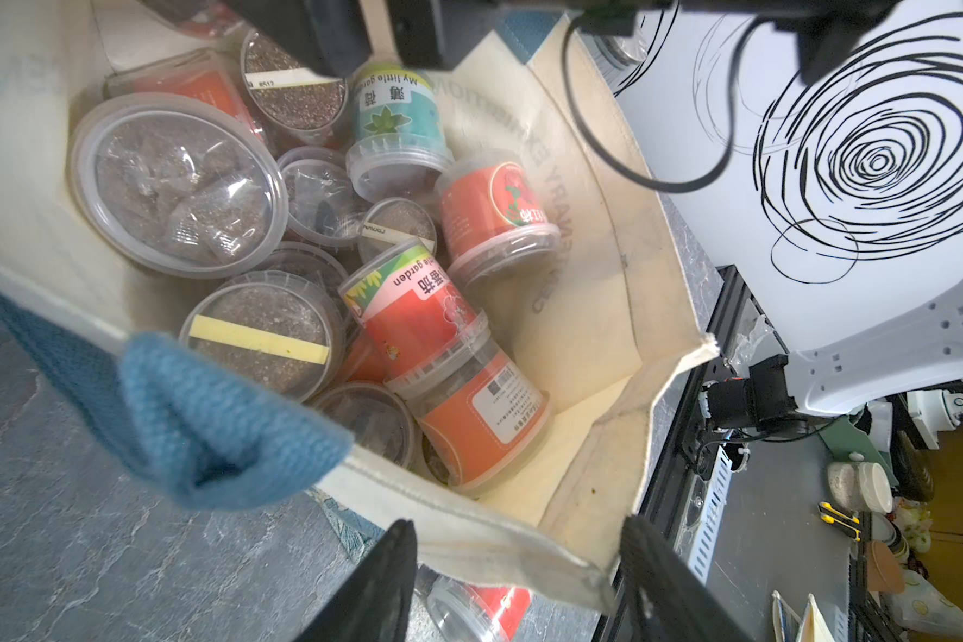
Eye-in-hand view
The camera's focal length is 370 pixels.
How far do I shift left or right to line up with the bag at (595, 327)?
[A] left by 4.8 centimeters
[B] right by 4.8 centimeters
B
Looking down the gripper's axis, how far ahead of the tips is the bag at (595, 327)?
[A] 14.1 centimeters
[B] 26.8 centimeters
A
